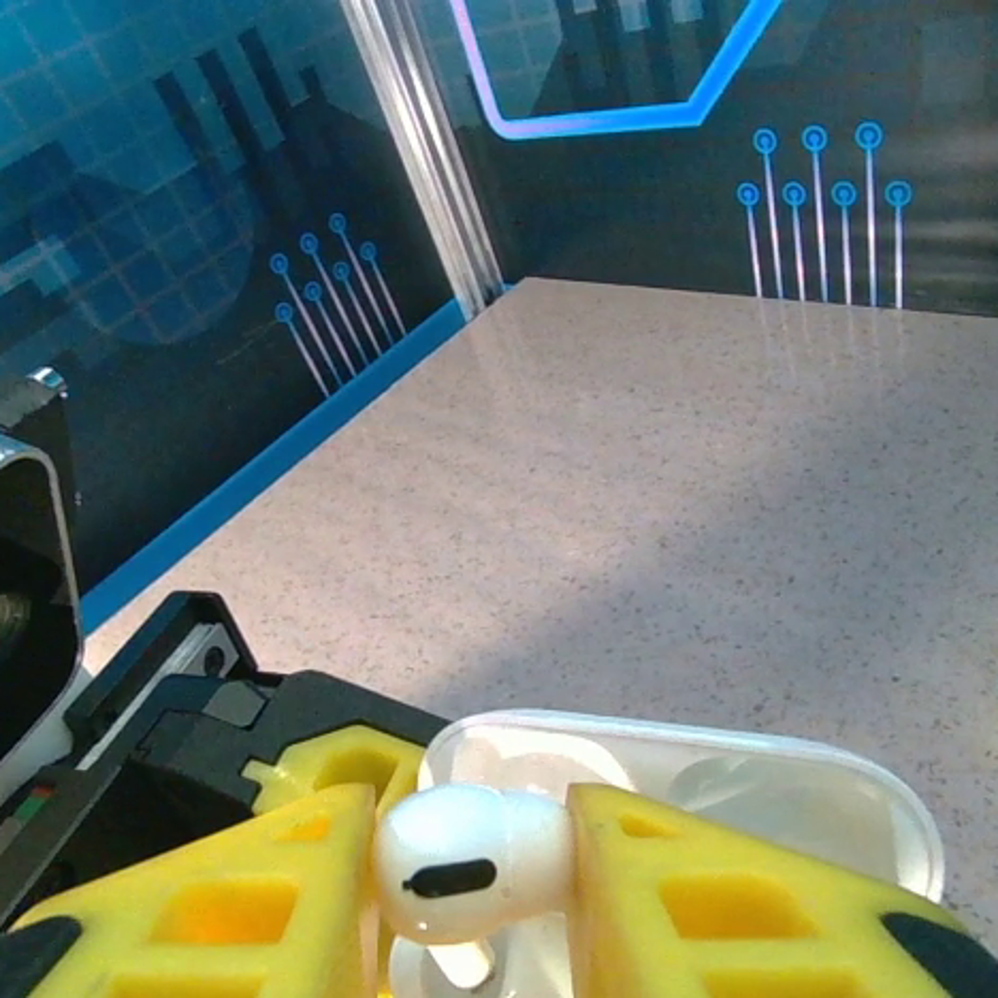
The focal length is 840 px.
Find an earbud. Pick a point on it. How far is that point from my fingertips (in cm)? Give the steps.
Where the fingertips would meet: pixel (474, 830), depth ≈ 9.3 cm
Earbud: pixel (470, 858), depth ≈ 7.8 cm
Forward = object depth - fingertip depth = 7.8 - 9.3 = -1.5 cm
Right of the fingertips ≈ -0.1 cm
Down from the fingertips ≈ -0.3 cm
Straight-line distance = √(forward² + right² + down²) = √((-1.5)² + (-0.1)² + (-0.3)²) = 1.5 cm
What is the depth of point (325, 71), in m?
0.738
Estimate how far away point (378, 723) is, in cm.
12.7
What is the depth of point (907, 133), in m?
0.525
